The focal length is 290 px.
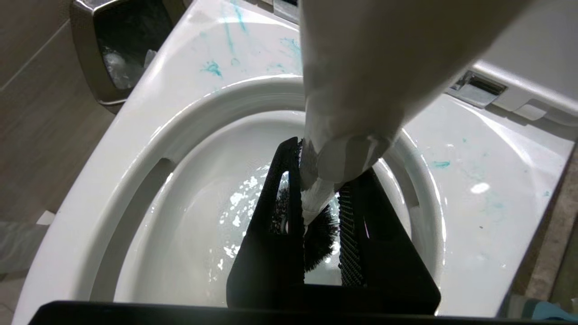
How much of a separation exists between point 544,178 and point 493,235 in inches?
2.84

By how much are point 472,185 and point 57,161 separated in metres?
0.749

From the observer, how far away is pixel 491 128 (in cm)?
27.0

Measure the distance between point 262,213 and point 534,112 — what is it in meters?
0.282

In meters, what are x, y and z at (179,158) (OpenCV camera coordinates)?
(-0.123, -0.004, 0.324)

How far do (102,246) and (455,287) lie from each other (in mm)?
312

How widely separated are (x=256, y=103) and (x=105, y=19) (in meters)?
0.361

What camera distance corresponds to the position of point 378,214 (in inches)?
3.38

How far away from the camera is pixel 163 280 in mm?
338

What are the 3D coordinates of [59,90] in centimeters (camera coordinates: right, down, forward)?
(-43.2, -13.4, 54.1)

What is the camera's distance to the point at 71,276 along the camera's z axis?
24.3 centimetres

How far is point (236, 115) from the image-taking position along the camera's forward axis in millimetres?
330

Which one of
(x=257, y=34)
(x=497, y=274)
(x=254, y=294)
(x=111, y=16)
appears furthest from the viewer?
(x=111, y=16)

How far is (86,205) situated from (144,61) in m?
0.405

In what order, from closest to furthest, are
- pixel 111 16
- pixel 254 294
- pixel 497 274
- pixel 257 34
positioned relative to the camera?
pixel 254 294 < pixel 497 274 < pixel 257 34 < pixel 111 16

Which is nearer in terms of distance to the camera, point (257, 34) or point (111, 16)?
point (257, 34)

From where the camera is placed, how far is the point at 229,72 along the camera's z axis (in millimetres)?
293

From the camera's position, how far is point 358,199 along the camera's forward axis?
9.1cm

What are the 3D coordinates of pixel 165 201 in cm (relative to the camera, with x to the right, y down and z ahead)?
(-14.1, 4.4, 32.9)

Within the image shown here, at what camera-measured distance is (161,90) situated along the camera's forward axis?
289mm

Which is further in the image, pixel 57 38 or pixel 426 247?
pixel 57 38

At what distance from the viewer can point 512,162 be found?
0.861 ft

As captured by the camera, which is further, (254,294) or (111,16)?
(111,16)
